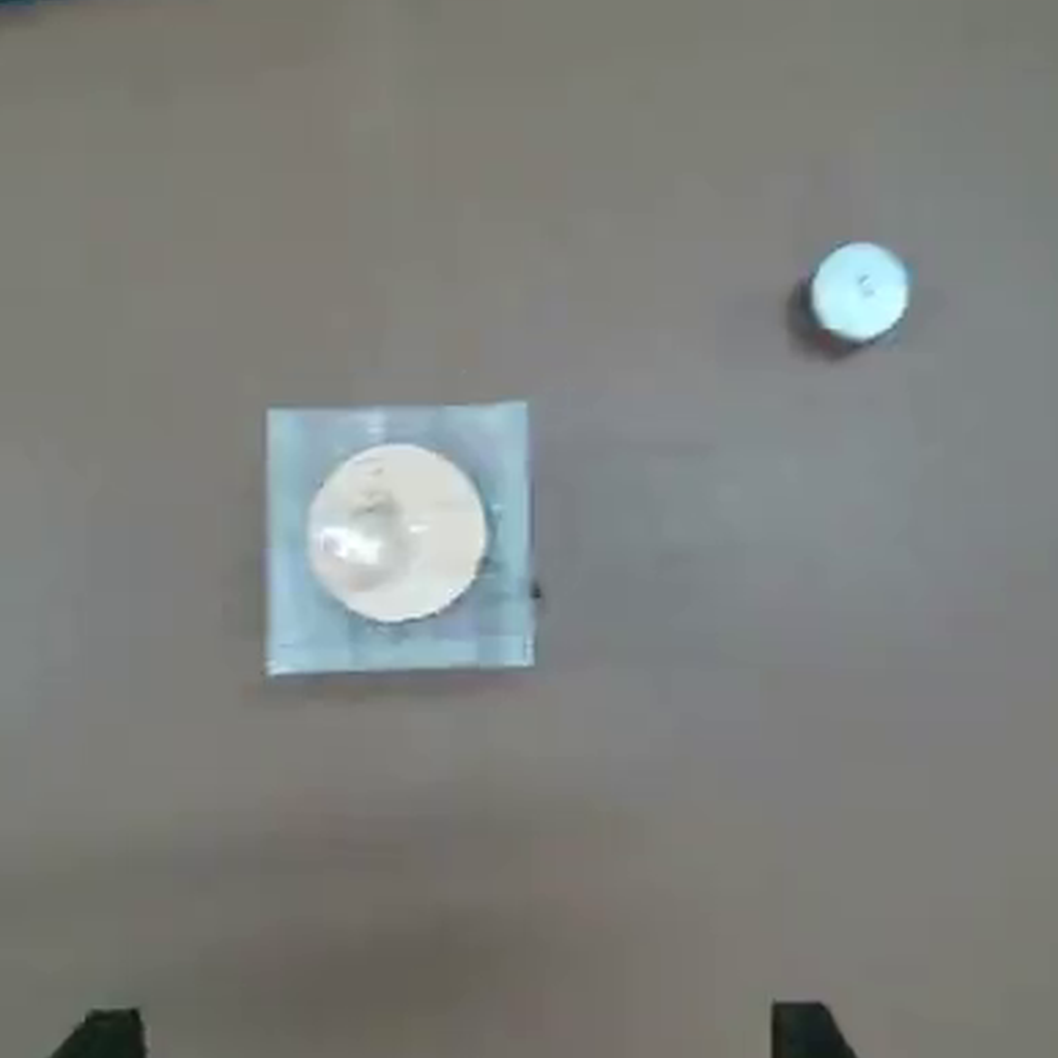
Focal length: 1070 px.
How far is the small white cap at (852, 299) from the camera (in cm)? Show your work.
Physical span ≈ 5.6 cm
Endpoints: (824, 328), (896, 256)
Apparent span = √((896 - 824)² + (328 - 256)²) = 102 px
Depth = focal length · physical span / apparent span = 1070 · 5.6 / 102 = 58.7 cm
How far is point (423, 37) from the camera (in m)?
0.633
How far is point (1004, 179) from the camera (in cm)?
61.8
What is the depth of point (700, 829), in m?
0.627
